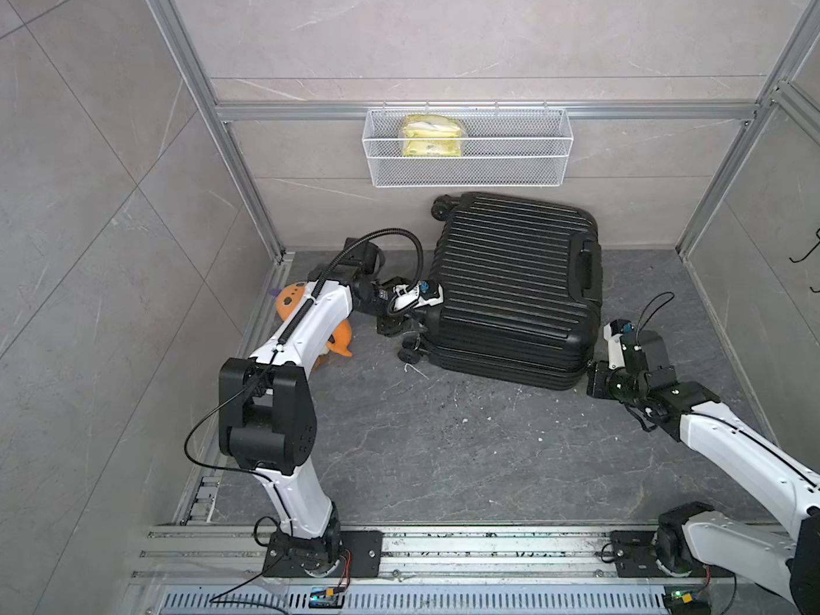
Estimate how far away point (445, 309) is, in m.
0.828
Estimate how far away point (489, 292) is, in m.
0.859
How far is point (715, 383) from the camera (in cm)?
96.7
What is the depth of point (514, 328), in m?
0.818
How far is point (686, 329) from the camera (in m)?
1.064
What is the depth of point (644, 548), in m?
0.751
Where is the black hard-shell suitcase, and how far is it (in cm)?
(517, 284), 88.6 cm
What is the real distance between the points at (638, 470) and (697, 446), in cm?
31.7
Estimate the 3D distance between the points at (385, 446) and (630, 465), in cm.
49.5
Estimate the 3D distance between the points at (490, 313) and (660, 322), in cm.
51.4
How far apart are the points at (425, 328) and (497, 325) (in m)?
0.146
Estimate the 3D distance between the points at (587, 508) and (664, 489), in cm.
16.1
